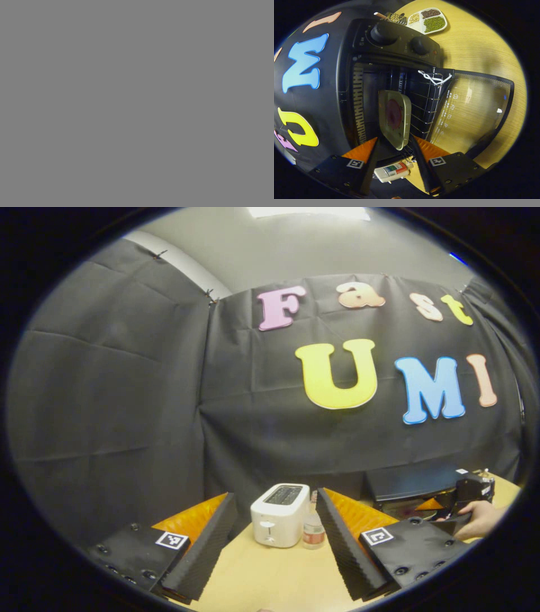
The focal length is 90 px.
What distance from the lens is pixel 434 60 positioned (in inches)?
5.90

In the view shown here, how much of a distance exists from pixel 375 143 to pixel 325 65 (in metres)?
0.372

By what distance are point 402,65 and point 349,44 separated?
0.083 metres

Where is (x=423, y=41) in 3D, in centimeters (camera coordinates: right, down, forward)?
(3.0, -10.1, 10.8)

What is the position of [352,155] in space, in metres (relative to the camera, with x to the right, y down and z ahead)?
(-0.060, 0.075, 0.067)

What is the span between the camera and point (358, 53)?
0.253ft

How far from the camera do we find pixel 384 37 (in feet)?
0.252

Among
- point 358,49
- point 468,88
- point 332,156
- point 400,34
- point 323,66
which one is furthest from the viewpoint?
point 323,66

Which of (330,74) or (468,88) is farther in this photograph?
(330,74)

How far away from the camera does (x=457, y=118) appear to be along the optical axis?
159 mm

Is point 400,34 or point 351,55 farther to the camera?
point 400,34

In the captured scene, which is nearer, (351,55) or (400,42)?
(351,55)

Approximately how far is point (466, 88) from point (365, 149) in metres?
0.202

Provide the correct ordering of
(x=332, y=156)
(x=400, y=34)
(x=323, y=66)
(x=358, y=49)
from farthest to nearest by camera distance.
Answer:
(x=323, y=66) > (x=400, y=34) > (x=358, y=49) > (x=332, y=156)

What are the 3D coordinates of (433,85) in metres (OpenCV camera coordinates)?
(0.044, -0.025, 0.141)

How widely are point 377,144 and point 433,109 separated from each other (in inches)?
4.51

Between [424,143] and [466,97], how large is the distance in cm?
12.0

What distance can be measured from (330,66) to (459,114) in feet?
1.472

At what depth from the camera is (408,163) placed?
283mm

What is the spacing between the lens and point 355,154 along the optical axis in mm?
71

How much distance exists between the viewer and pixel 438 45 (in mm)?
149

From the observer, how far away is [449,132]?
171mm

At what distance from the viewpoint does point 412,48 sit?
11.4 cm
